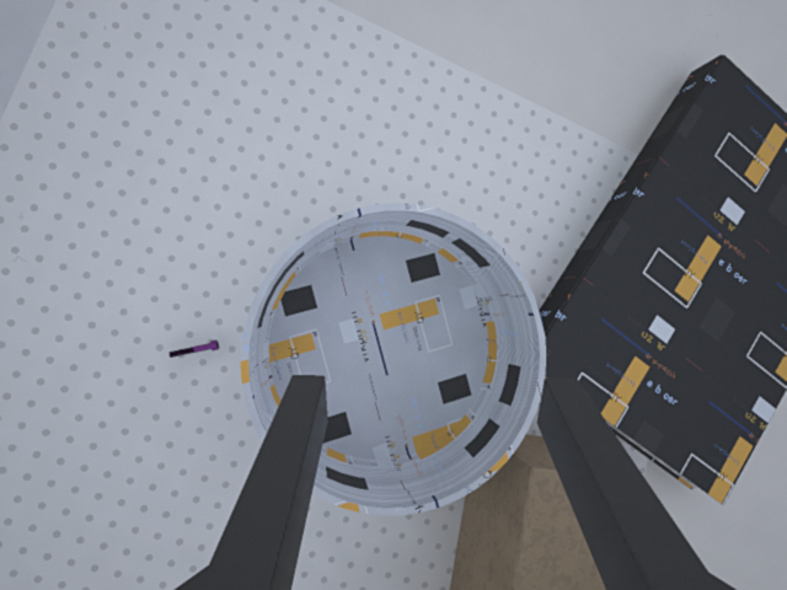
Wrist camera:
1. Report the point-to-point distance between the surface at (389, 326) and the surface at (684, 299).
0.151 meters.
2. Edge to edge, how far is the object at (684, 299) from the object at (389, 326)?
0.010 meters.
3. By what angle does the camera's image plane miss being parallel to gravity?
79°.
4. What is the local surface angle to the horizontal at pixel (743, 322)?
0°.
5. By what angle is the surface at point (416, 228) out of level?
85°.
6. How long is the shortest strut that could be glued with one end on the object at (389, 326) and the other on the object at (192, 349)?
0.020 meters.
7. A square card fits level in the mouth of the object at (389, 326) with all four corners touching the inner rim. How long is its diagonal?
0.111 meters.
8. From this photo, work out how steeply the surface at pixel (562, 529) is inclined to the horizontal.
0°.
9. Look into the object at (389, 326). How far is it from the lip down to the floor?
0.043 meters.
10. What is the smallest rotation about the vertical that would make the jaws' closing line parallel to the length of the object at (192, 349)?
12°.
